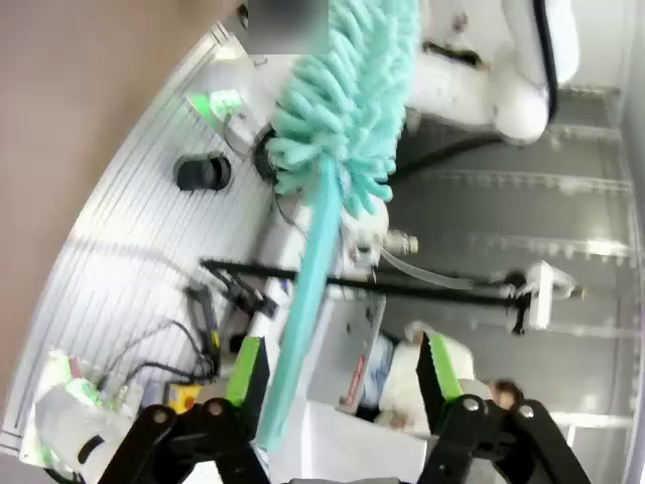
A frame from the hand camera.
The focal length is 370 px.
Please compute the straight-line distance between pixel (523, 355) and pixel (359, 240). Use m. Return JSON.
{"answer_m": 1.67}
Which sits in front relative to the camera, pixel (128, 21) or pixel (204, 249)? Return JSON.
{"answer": "pixel (128, 21)"}
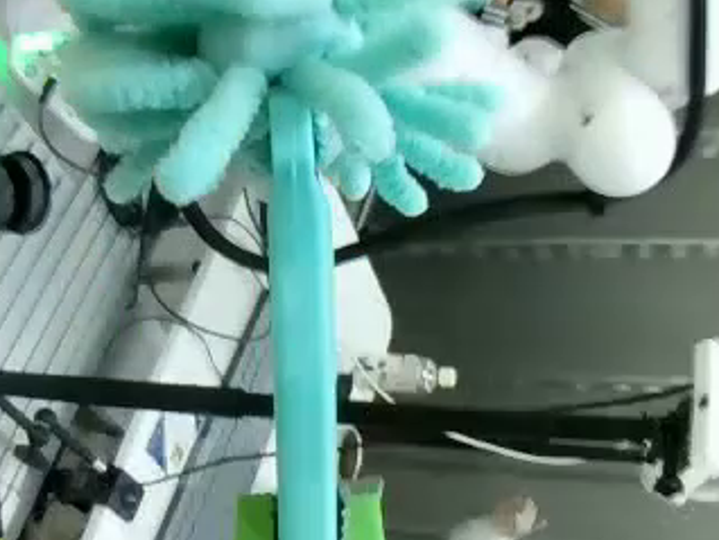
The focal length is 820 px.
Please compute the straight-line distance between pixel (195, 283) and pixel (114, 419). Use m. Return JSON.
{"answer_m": 0.21}
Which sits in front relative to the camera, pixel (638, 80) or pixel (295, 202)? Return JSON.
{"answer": "pixel (295, 202)"}
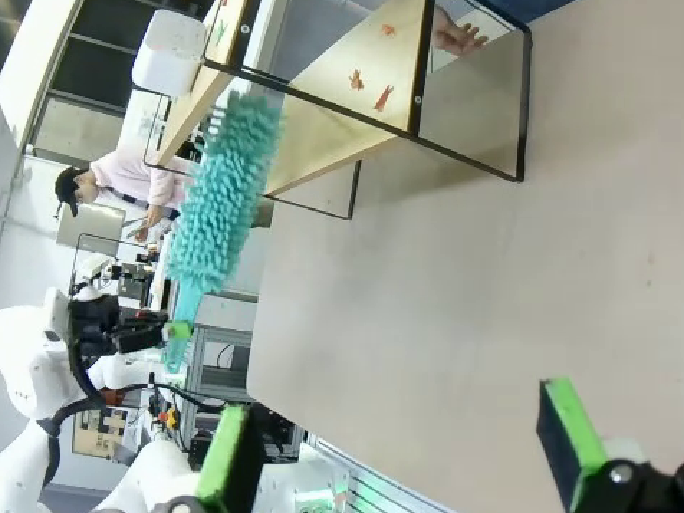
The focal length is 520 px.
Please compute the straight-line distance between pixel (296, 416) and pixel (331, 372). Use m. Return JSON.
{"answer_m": 0.15}
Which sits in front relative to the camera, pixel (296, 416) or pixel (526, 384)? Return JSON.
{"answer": "pixel (526, 384)"}
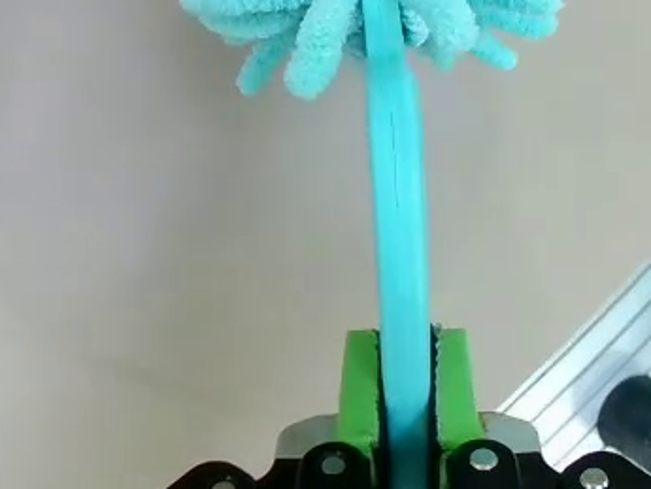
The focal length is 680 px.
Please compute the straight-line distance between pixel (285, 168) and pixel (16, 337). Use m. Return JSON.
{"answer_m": 0.18}
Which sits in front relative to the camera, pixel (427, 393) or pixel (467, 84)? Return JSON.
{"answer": "pixel (427, 393)"}
